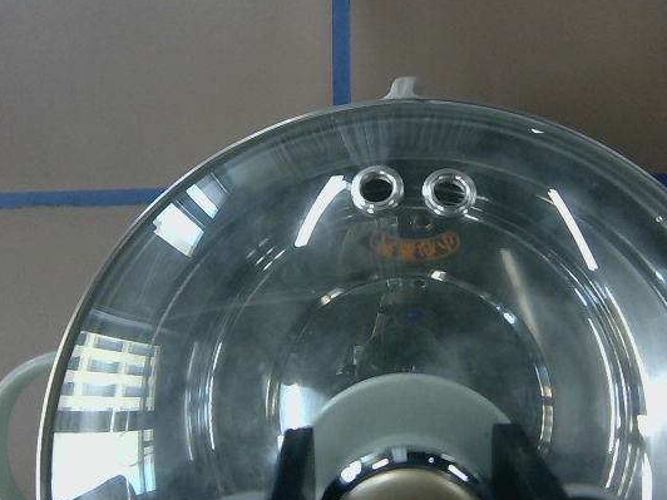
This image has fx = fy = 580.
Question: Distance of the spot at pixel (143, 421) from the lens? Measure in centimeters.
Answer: 22.9 cm.

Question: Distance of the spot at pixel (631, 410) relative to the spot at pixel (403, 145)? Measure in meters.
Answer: I get 0.146 m.

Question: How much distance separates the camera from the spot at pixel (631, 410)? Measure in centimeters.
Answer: Estimated at 23.7 cm.

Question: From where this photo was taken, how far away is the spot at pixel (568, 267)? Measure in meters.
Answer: I'd say 0.241 m.

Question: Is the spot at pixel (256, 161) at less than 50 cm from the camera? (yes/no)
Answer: yes

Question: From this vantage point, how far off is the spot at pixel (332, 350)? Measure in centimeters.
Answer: Around 28.1 cm.

